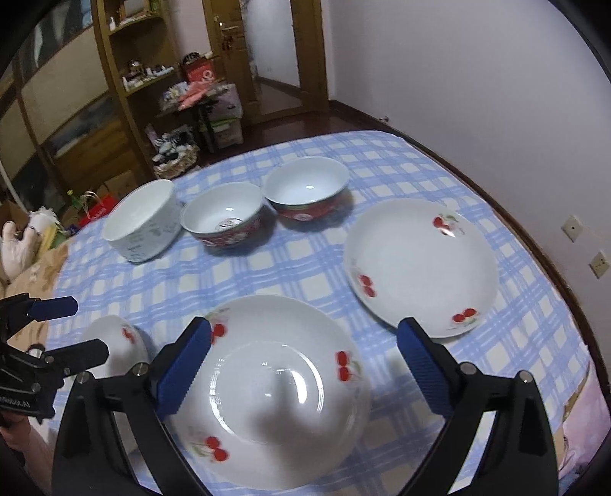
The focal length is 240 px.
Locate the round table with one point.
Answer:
(515, 343)

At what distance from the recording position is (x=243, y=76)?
1453 millimetres

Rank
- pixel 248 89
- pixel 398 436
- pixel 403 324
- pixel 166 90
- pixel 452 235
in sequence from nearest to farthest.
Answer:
pixel 403 324, pixel 398 436, pixel 452 235, pixel 166 90, pixel 248 89

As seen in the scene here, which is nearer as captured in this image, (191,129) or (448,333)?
(448,333)

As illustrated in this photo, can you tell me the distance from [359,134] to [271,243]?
1.249 ft

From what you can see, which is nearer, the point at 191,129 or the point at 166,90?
the point at 166,90

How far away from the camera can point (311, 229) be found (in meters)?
0.31

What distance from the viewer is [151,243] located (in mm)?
294

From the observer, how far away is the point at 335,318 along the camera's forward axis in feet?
0.75

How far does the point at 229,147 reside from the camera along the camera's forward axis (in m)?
1.54

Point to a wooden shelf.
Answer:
[117,68]

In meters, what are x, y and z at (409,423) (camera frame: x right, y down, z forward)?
(0.095, 0.153, 0.156)

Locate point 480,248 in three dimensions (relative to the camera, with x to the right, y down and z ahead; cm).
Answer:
(22.1, -0.6, 23.5)

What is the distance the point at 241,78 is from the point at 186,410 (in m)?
2.06

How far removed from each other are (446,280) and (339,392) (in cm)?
17.5

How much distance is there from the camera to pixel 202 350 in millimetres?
94

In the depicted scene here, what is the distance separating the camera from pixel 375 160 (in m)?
0.41

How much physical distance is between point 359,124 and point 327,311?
1.84 metres

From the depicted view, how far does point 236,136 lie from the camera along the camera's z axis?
4.864 ft
